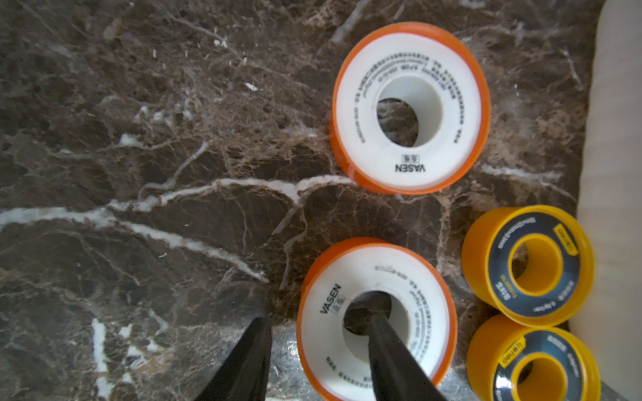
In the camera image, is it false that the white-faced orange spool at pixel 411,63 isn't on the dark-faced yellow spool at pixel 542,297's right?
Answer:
no
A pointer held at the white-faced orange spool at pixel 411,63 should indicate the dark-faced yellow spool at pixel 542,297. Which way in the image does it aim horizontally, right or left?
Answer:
right
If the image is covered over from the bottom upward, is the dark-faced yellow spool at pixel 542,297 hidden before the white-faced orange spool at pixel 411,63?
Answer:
yes
